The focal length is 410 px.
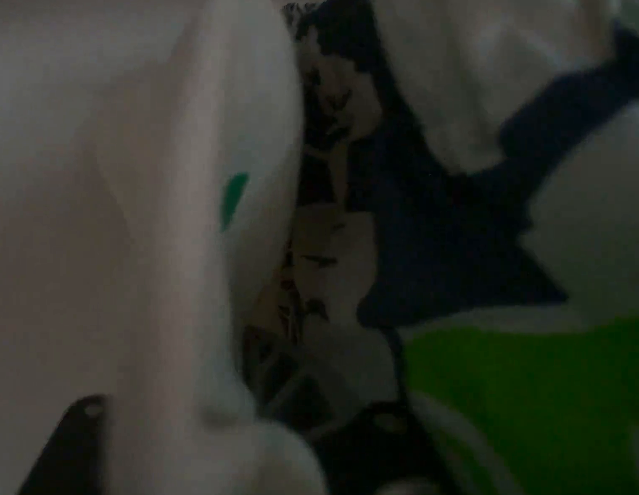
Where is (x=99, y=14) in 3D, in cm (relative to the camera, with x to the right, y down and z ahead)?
(-21.0, -23.0, 34.3)

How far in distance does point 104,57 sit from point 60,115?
7.7cm

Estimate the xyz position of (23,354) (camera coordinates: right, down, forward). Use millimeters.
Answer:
(-271, 104, 331)

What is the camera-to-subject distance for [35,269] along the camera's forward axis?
1.084 feet

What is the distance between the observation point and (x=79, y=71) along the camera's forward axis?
33.7 centimetres

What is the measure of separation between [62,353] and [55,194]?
0.16m

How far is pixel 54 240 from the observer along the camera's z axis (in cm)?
34.1

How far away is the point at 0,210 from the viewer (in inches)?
11.71

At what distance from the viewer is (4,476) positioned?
0.32 meters

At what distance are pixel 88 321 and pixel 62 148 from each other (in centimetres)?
17.6

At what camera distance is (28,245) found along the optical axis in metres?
0.32

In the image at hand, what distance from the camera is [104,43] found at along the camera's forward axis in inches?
13.91

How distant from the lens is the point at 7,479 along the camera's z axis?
1.070 feet

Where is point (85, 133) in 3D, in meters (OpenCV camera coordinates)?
(-0.221, -0.109, 0.351)

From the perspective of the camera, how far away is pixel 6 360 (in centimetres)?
31.9
